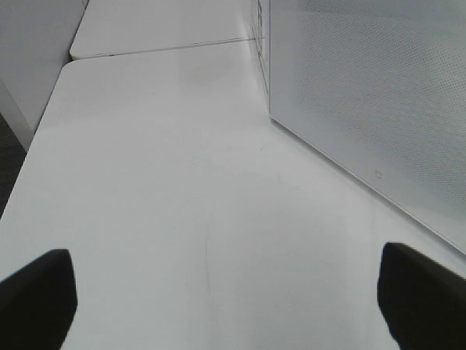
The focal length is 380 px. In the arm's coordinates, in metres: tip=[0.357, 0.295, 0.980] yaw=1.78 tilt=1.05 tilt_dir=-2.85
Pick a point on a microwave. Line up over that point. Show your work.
Microwave: at (369, 75)
Where the gripper would land: below the image
Offset right in the image ≈ 0.125 m
Offset up in the image ≈ 0.245 m
Image right, in the arm's axes = (cos(yaw), sin(yaw)) = (cos(1.78), sin(1.78)) = (-0.208, 0.978)
Image up, in the arm's axes = (-sin(yaw), cos(yaw)) = (-0.978, -0.208)
Move = offset right × image right + offset up × image up = 0.125 × (-0.208, 0.978) + 0.245 × (-0.978, -0.208) = (-0.266, 0.071) m
Goal = tip + move = (0.357, 0.295) + (-0.266, 0.071) = (0.091, 0.366) m
Length of the move = √((-0.266)² + 0.071²) = 0.275 m
Lined up before the move (within 0.02 m)? 0.275 ≥ 0.02, so no
